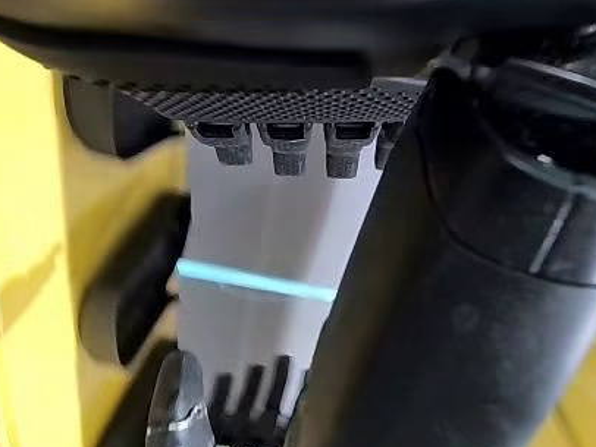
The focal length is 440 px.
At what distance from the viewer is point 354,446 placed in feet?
0.276

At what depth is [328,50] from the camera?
2.23 inches

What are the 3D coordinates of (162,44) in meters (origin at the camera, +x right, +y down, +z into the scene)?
(-0.019, -0.025, 0.062)

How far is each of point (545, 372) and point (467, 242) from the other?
0.028m

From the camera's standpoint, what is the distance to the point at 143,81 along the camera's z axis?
7.3 cm

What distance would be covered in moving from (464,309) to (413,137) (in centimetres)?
2.8

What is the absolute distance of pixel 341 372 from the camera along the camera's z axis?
8.5cm

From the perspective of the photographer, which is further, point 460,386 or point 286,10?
point 460,386

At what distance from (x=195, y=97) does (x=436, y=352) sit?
70mm

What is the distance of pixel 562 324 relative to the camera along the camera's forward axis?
67 millimetres

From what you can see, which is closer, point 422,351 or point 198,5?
point 198,5

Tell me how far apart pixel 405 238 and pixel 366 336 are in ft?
0.068

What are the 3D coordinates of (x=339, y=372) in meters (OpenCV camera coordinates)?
(0.008, 0.028, 0.085)

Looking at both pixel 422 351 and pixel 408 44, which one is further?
pixel 422 351

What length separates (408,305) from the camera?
0.072 metres

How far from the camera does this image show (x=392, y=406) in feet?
0.265

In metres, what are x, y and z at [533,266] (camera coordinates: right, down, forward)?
(0.034, 0.006, 0.061)

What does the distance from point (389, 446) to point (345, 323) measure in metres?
0.024

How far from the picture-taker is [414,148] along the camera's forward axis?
6.5cm

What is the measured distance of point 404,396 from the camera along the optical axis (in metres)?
0.079

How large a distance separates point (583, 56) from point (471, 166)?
0.060 feet
